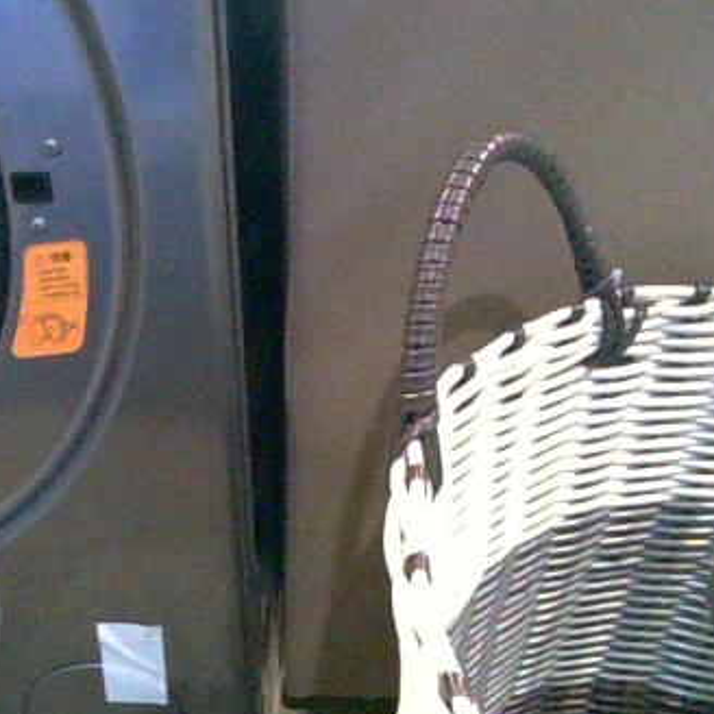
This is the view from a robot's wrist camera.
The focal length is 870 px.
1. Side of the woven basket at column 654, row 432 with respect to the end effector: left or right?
Right
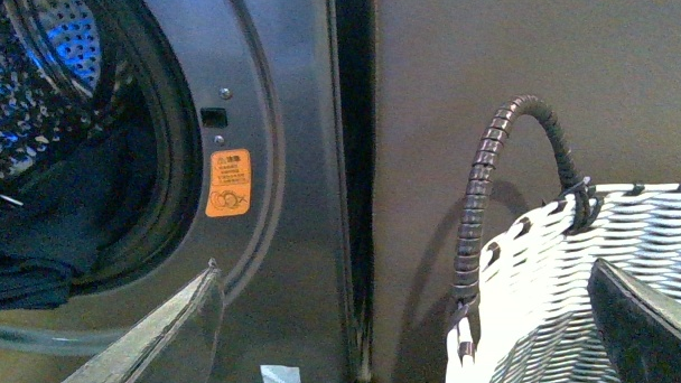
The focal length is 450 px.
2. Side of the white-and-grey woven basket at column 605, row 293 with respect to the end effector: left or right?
Right
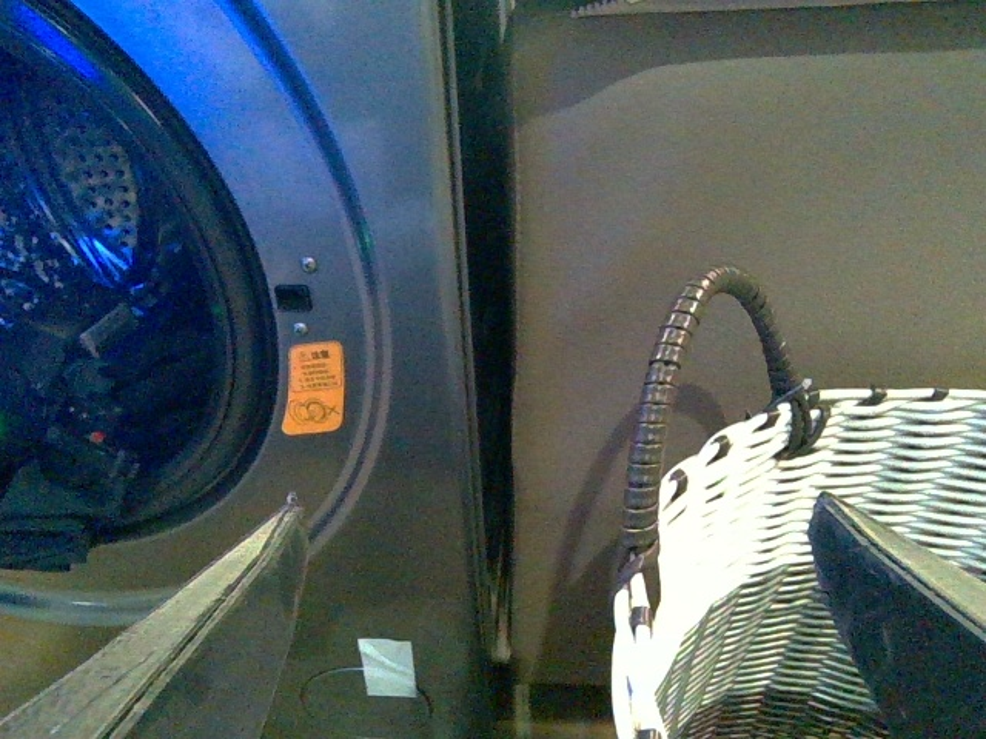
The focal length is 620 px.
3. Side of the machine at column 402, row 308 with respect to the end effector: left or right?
Left
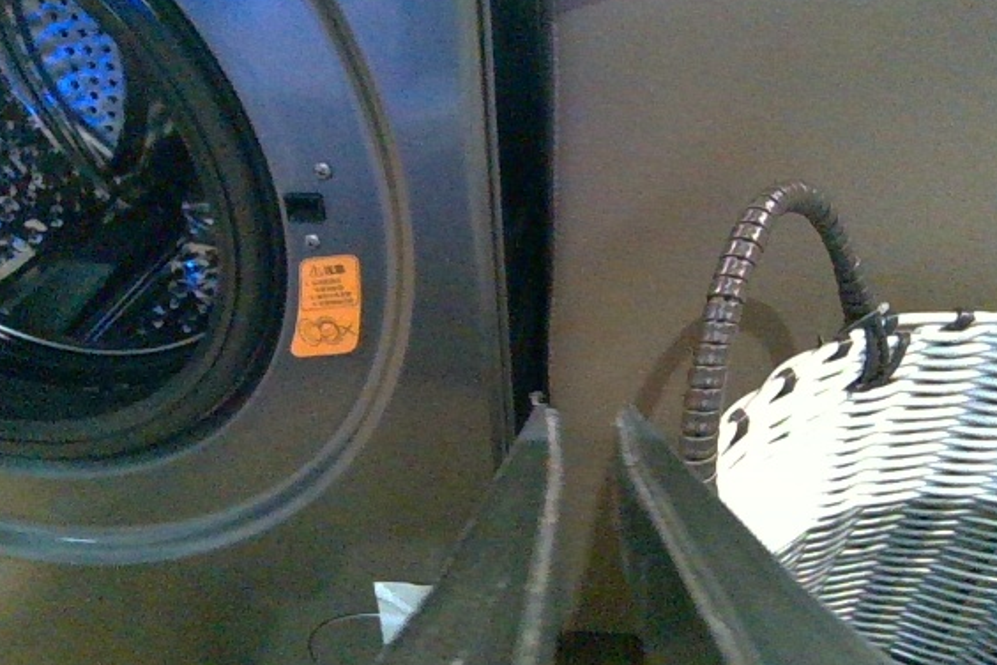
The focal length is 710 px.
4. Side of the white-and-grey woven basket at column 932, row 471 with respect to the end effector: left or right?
Right
